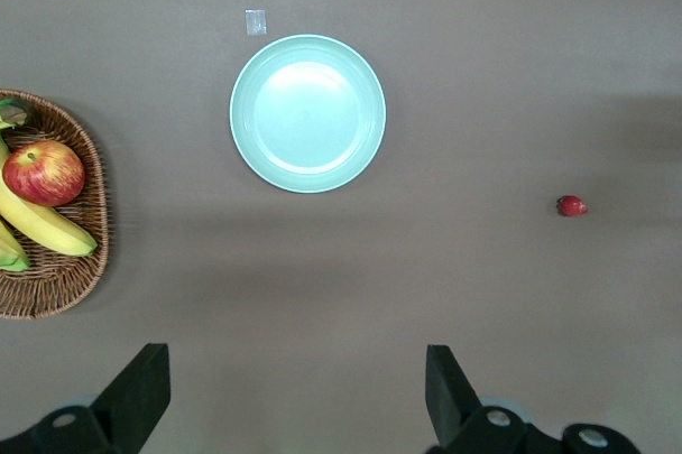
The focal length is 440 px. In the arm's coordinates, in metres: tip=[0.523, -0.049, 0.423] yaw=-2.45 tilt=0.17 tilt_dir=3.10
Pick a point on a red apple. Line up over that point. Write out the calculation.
Red apple: at (45, 174)
Spot straight below the gripper: (277, 175)
Error right in the image ≈ -0.256 m
Error up in the image ≈ 0.020 m
Image right, in the arm's axes = (cos(yaw), sin(yaw)) = (cos(-2.45), sin(-2.45)) = (-0.770, -0.638)
Image up, in the arm's axes = (-sin(yaw), cos(yaw)) = (0.638, -0.770)
Move = error right × image right + error up × image up = -0.256 × (-0.770, -0.638) + 0.020 × (0.638, -0.770) = (0.210, 0.148) m
Target = tip + move = (0.523, -0.049) + (0.210, 0.148) = (0.733, 0.099) m
Length of the move = √(0.210² + 0.148²) = 0.257 m
Lined up already (within 0.02 m)? 0.257 ≥ 0.02, so no
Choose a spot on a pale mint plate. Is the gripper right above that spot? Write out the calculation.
Pale mint plate: at (306, 100)
Spot straight below the gripper: (277, 175)
Error right in the image ≈ 0.041 m
Error up in the image ≈ 0.095 m
Image right, in the arm's axes = (cos(yaw), sin(yaw)) = (cos(-2.45), sin(-2.45)) = (-0.770, -0.638)
Image up, in the arm's axes = (-sin(yaw), cos(yaw)) = (0.638, -0.770)
Move = error right × image right + error up × image up = 0.041 × (-0.770, -0.638) + 0.095 × (0.638, -0.770) = (0.029, -0.099) m
Target = tip + move = (0.523, -0.049) + (0.029, -0.099) = (0.552, -0.148) m
Length of the move = √(0.029² + (-0.099)²) = 0.103 m
Lined up (within 0.02 m)? 0.103 ≥ 0.02, so no
